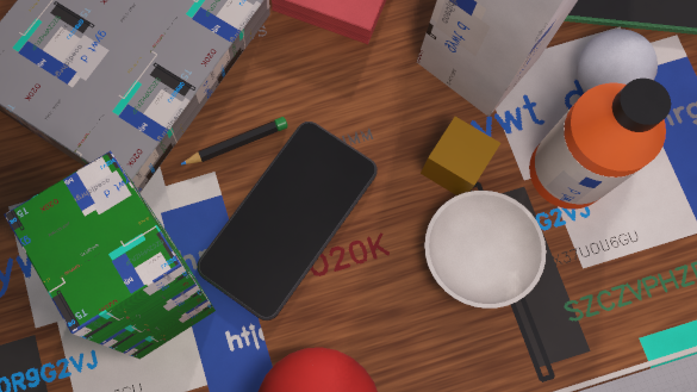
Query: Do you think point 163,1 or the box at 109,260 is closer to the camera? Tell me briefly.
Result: The box at 109,260, it seems.
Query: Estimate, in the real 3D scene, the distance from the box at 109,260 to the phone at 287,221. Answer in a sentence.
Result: My estimate is 20.9 centimeters.
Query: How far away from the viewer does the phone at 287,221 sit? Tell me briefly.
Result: Roughly 59.8 centimeters from the viewpoint.
